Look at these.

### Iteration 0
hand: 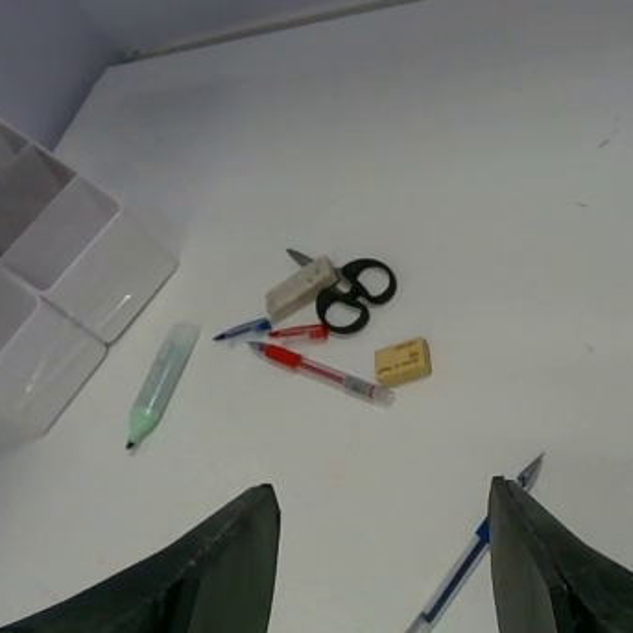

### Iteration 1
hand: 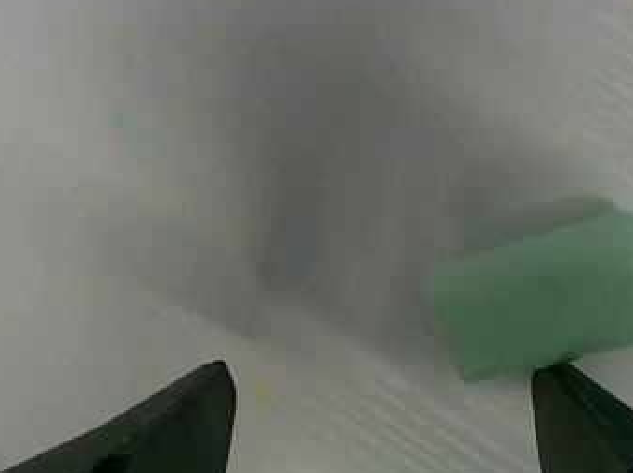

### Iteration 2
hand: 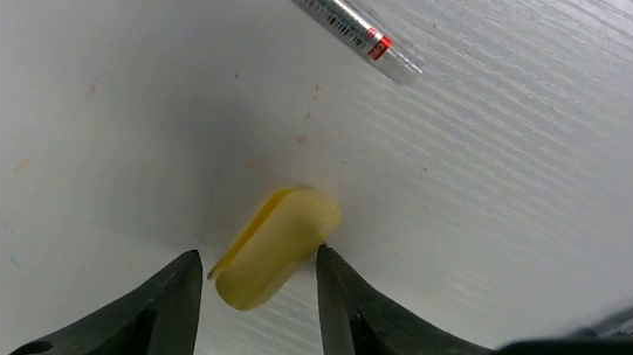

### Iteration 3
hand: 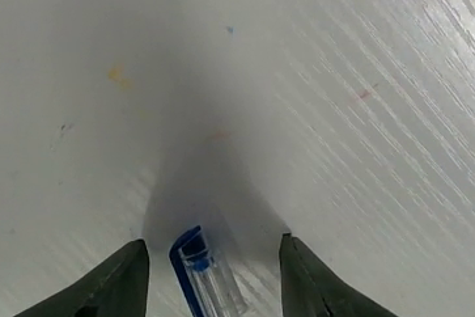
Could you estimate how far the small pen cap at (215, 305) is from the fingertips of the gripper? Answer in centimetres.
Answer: Looks like 2.3 cm.
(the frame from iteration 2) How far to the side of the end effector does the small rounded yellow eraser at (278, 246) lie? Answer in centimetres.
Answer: My estimate is 0.6 cm to the right.
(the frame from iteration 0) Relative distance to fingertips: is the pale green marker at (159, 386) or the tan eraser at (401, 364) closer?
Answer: That's the tan eraser.
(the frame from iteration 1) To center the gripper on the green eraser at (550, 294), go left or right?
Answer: Right for the green eraser at (550, 294).
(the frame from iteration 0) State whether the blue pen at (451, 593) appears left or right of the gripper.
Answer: Hmm, right.
